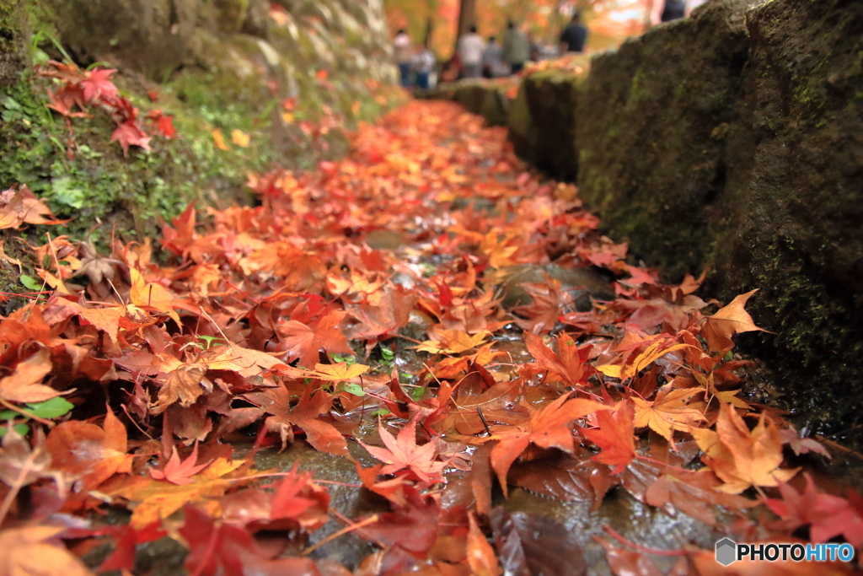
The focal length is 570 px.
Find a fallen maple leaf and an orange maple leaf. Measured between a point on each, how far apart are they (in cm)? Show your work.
Fallen maple leaf: pixel (177, 494), depth ≈ 29.3 cm
Orange maple leaf: pixel (540, 432), depth ≈ 32.2 cm
Gap in the image plane ≈ 19.2 cm
Depth gap = 32.2 − 29.3 = 2.9 cm
Total distance = √(gap in the image plane² + depth gap²) = √(19.2² + 2.9²) = 19.4 cm
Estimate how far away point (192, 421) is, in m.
0.342
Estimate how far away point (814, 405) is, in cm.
34.9
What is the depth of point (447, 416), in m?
0.380
